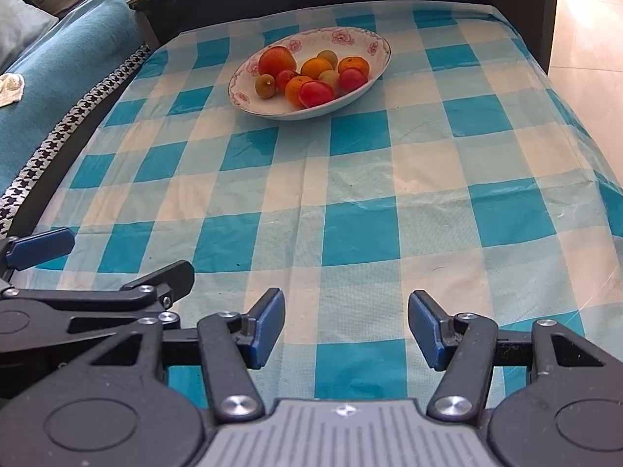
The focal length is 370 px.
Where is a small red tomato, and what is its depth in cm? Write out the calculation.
Location: (316, 92)
Opposite edges: (299, 96), (332, 89)
Size in the image = sqrt((332 - 299)^2 + (96 - 89)^2) = 34 px
Actual size: about 3.2 cm
Depth = focal length * actual size / size in the image = 370 * 3.2 / 34 = 34.8 cm
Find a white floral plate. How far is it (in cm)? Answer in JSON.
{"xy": [346, 41], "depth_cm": 41.8}
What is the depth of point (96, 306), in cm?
10.5
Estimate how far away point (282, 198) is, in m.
0.305
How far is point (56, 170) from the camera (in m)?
0.362
